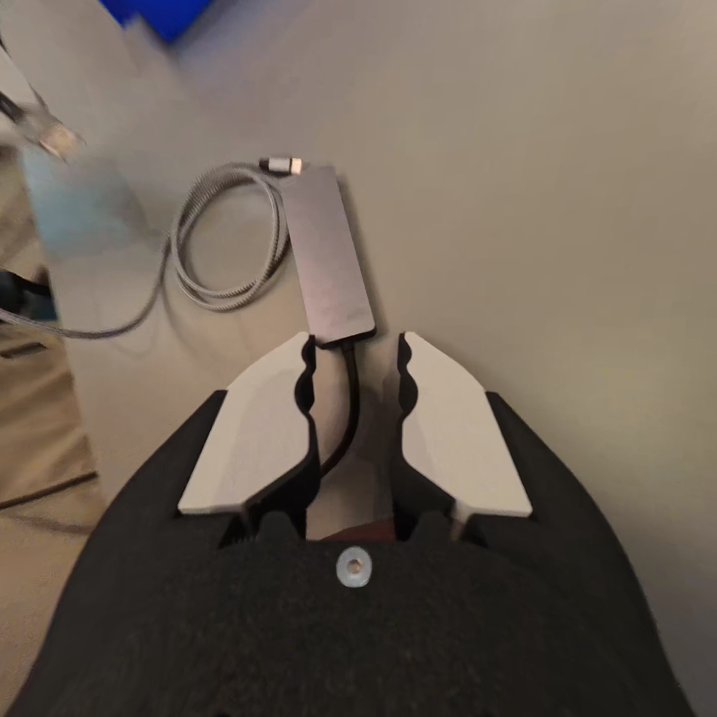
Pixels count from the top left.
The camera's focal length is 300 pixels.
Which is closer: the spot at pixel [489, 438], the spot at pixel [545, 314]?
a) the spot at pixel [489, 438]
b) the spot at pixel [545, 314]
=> a)
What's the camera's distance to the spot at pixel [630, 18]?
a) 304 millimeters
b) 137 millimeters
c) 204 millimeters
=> b)
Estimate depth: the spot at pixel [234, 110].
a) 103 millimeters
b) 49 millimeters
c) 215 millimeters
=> c)
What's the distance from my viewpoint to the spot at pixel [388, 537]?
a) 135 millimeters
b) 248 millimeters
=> a)
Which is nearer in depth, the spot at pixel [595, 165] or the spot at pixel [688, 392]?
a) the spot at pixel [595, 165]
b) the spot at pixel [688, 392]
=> b)
